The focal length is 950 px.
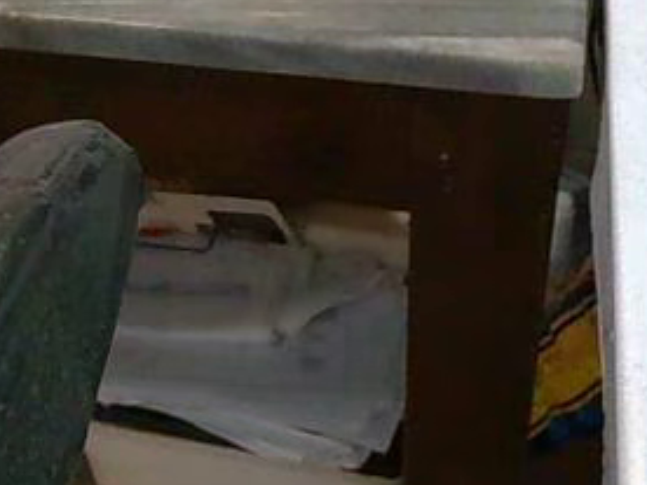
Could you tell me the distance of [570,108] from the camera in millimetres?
366

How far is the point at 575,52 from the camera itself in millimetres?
350

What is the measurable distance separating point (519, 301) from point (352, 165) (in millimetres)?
103

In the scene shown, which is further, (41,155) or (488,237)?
(488,237)

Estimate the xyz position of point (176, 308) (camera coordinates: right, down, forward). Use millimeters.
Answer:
(-141, 61, 941)

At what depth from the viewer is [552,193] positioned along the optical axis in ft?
1.300

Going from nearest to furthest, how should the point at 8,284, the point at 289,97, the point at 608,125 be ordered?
the point at 8,284
the point at 608,125
the point at 289,97

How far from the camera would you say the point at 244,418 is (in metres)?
0.864

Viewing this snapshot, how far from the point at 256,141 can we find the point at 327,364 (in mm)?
504

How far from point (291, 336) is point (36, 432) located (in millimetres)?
840

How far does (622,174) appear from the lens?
0.278 meters

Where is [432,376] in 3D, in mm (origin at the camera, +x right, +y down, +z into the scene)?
(55, 65, 489)

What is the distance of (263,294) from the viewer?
0.950 metres

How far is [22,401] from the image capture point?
72 millimetres

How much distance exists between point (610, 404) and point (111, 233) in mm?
161

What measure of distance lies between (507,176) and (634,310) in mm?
174

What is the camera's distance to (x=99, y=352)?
9.1 centimetres

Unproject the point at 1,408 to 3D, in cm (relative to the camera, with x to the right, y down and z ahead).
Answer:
(-2.2, 1.1, 6.9)

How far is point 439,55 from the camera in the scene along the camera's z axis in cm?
35.6

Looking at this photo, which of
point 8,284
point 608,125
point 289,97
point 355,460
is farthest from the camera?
point 355,460

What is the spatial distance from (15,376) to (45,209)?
0.54 inches

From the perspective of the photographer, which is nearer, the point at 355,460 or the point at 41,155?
the point at 41,155

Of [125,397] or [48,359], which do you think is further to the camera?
[125,397]
